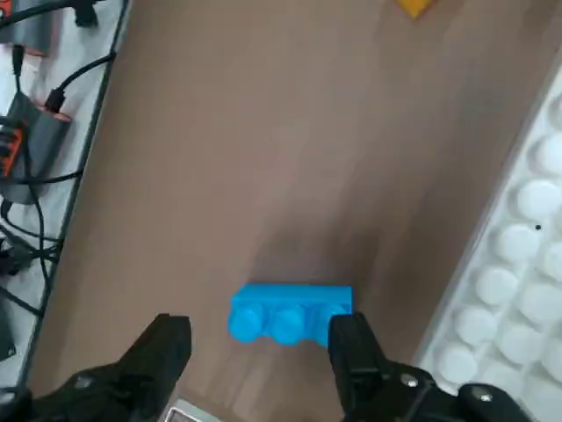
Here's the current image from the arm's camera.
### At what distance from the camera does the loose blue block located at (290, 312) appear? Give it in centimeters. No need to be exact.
Roughly 25 centimeters.

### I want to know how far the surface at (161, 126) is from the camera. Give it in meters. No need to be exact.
Roughly 0.31 meters.

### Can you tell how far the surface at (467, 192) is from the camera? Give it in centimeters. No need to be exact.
Roughly 26 centimeters.

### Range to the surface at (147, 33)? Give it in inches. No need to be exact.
Roughly 12 inches.

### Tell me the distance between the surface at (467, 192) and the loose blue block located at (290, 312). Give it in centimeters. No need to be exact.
Roughly 17 centimeters.

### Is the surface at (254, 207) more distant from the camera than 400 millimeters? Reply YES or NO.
NO.

